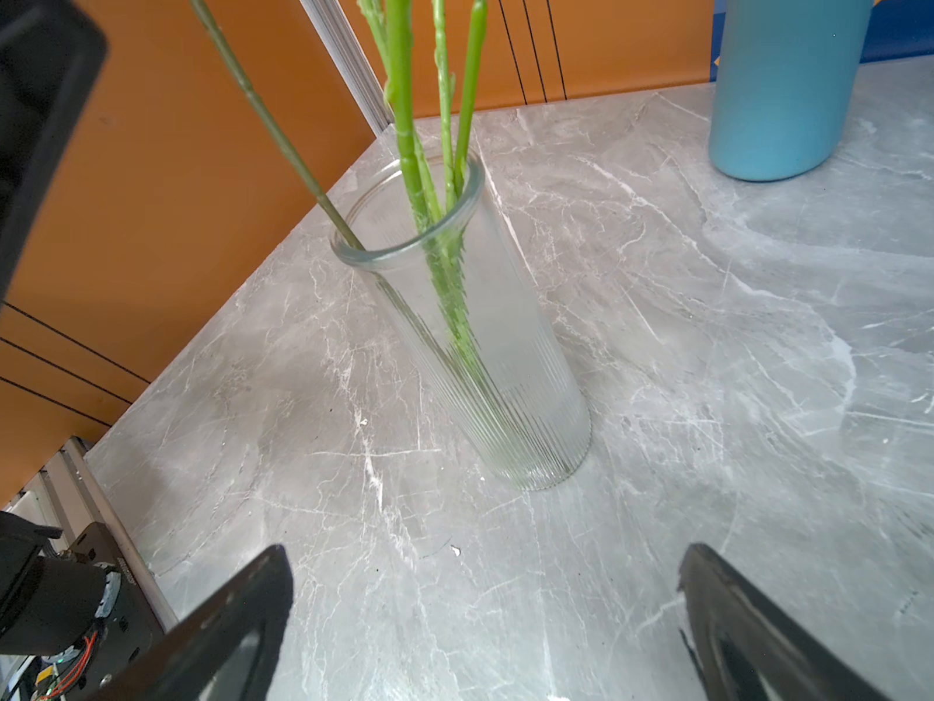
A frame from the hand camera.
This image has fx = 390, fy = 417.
- How far to go forward till I'm level with the blue vase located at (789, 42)? No need to be exact.
- 272 mm.
- Which way, up or down in the wrist camera picture, should the jaws move so they point straight at the blue vase?
- Up.
- Compared with the jaws, is the blue vase on the left or the right?
- Right.
